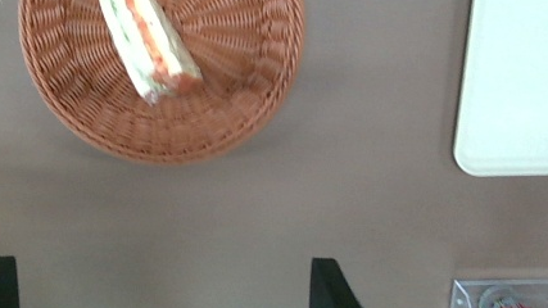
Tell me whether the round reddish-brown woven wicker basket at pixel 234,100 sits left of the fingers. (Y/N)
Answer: N
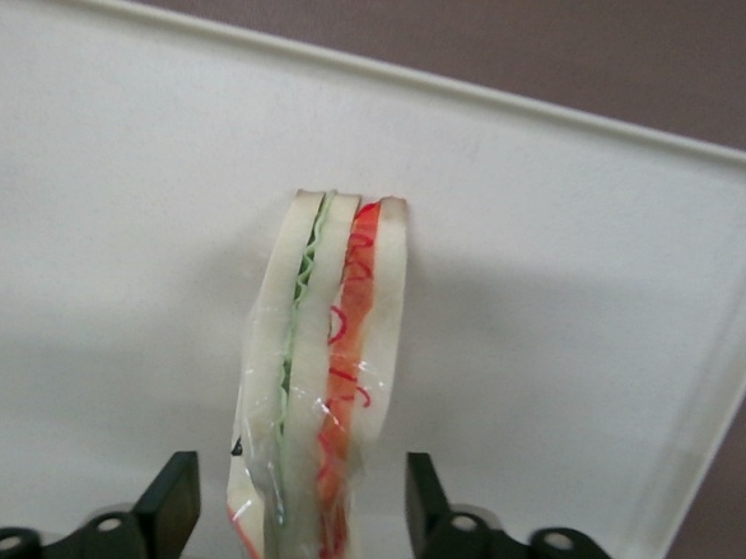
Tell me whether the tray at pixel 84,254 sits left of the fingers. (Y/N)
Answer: Y
